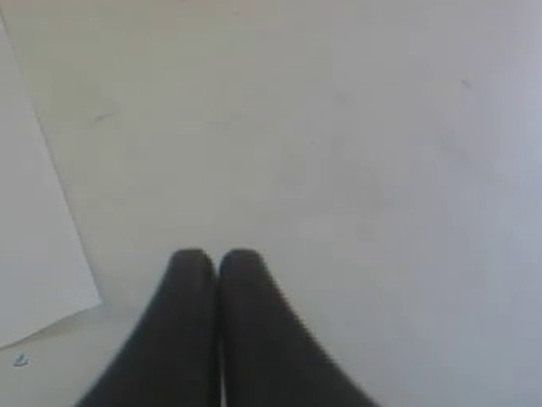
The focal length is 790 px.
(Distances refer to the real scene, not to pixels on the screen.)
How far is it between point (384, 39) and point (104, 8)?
0.170m

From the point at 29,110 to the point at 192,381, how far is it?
1.101 ft

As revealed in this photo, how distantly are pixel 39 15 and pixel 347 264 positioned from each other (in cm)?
25.8

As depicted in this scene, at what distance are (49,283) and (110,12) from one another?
0.216 metres

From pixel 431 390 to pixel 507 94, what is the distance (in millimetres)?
187

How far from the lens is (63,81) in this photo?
0.414 metres

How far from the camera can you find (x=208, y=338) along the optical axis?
96 millimetres

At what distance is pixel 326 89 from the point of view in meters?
0.414

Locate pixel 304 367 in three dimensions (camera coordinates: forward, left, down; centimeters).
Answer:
(8.7, -0.3, 1.7)

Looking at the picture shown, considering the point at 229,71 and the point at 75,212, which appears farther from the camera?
the point at 229,71

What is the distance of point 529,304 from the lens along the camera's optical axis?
316mm

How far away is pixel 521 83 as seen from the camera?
16.71 inches

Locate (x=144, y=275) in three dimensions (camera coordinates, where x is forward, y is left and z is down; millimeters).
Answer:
(317, 50, 28)

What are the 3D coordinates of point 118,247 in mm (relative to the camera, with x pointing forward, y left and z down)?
(327, 63, 18)

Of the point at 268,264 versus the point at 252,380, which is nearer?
the point at 252,380

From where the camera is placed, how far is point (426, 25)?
465mm

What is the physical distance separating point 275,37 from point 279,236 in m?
0.158

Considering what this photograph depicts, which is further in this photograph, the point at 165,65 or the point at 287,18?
the point at 287,18

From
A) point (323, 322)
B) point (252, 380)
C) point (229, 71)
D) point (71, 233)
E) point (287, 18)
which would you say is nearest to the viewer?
point (252, 380)

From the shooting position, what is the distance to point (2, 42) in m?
0.440

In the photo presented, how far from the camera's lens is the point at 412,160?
374 millimetres

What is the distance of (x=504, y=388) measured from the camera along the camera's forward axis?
0.945 ft

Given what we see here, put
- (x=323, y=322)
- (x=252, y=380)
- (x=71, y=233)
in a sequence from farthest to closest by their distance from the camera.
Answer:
(x=71, y=233) → (x=323, y=322) → (x=252, y=380)
